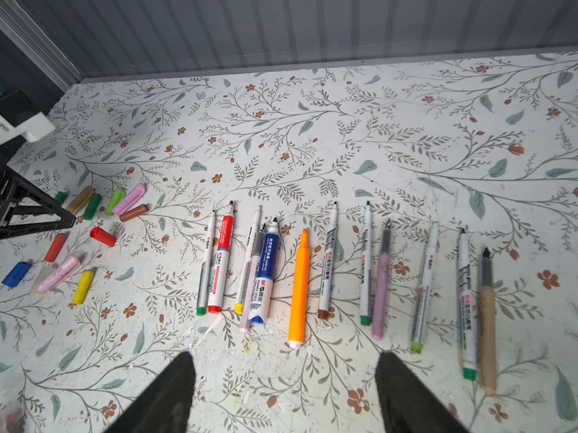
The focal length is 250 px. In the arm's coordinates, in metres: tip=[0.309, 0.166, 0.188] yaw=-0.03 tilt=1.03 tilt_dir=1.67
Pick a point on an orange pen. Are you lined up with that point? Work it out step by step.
Orange pen: at (301, 286)
Where the gripper would land if lowered straight down: (322, 379)
Offset right in the image ≈ -0.015 m
Offset up in the image ≈ 0.081 m
Image right, in the arm's axes = (cos(yaw), sin(yaw)) = (cos(-0.03), sin(-0.03)) = (1.000, -0.030)
Image up, in the arm's axes = (-sin(yaw), cos(yaw)) = (0.030, 1.000)
Move = offset right × image right + offset up × image up = -0.015 × (1.000, -0.030) + 0.081 × (0.030, 1.000) = (-0.013, 0.081) m
New position = tip + move = (0.309, 0.166) + (-0.013, 0.081) = (0.296, 0.247) m
Length of the move = √((-0.013)² + 0.081²) = 0.082 m
Lined up (within 0.02 m)? 0.082 ≥ 0.02, so no
